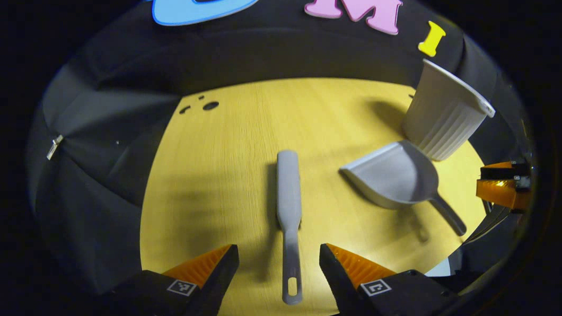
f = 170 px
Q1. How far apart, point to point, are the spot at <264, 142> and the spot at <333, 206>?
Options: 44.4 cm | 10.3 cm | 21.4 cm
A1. 21.4 cm

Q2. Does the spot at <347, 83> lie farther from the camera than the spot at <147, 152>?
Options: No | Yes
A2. Yes

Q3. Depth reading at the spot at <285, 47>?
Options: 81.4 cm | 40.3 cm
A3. 40.3 cm

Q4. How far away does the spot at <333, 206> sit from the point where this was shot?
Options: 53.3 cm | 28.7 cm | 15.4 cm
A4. 28.7 cm

